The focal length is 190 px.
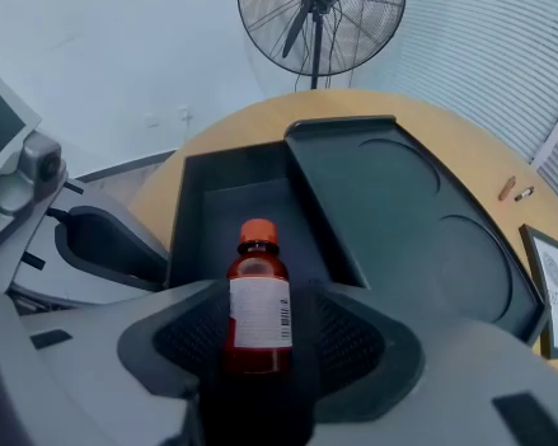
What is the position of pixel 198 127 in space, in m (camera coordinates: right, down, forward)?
(-0.571, -0.665, 1.186)

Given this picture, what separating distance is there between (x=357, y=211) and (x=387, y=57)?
111.5 centimetres

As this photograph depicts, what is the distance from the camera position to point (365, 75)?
2.865 ft

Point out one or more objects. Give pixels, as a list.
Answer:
- white wall [88,1]

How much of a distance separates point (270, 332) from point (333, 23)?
1086mm

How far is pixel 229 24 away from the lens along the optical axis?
717mm

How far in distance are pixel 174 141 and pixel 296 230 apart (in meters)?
1.397

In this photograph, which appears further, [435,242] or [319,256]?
[319,256]

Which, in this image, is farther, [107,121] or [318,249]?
[107,121]

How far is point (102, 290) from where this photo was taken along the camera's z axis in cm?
8.2

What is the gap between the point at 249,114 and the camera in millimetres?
341

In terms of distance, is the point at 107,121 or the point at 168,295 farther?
the point at 107,121

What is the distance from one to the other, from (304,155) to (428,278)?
0.421ft

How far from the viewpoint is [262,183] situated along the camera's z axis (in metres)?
0.222

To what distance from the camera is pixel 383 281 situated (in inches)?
3.94

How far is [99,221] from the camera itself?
0.109 m

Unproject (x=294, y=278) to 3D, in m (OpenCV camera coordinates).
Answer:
(0.013, 0.047, 0.162)

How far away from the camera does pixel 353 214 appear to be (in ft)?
0.410
